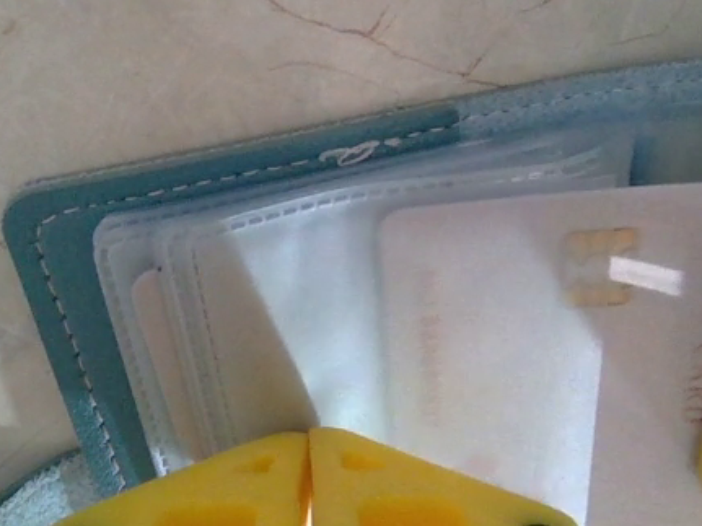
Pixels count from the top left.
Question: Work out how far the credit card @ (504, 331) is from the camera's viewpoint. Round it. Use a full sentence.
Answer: From the viewpoint of this photo, the credit card @ (504, 331) is 9 cm away.

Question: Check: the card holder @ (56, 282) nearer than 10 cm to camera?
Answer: Yes

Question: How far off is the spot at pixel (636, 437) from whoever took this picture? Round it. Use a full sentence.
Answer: The spot at pixel (636, 437) sits 10 cm from the camera.

